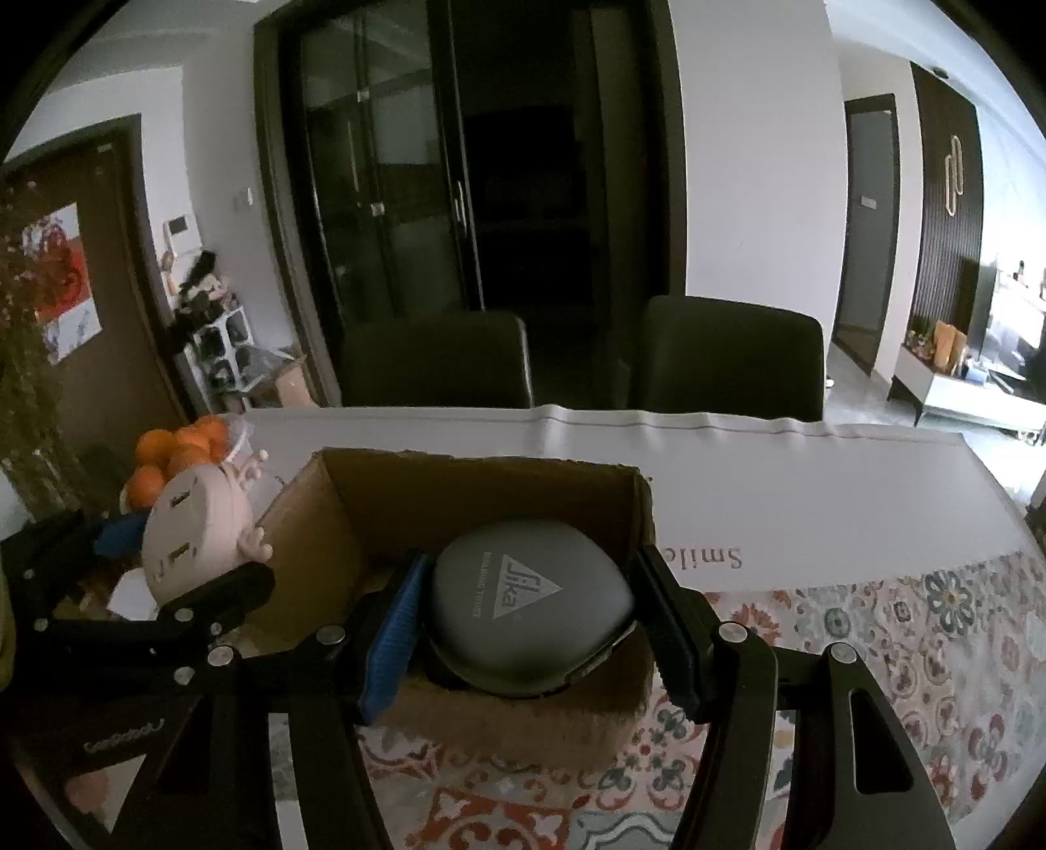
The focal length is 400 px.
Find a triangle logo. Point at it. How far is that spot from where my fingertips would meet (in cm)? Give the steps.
Where the fingertips would meet: at (531, 561), depth ≈ 12.9 cm
Triangle logo: at (521, 586), depth ≈ 9.8 cm
Ahead = object depth − fingertip depth = 9.8 − 12.9 = -3.1 cm
Right of the fingertips ≈ -0.3 cm
Down from the fingertips ≈ -0.2 cm
Distance = √(ahead² + right² + down²) = √((-3.1)² + (-0.3)² + (-0.2)²) = 3.1 cm
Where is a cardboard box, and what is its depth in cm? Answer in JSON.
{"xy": [350, 514], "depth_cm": 30.1}
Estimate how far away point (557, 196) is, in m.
1.223
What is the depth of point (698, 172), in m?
0.923
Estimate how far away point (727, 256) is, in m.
1.067
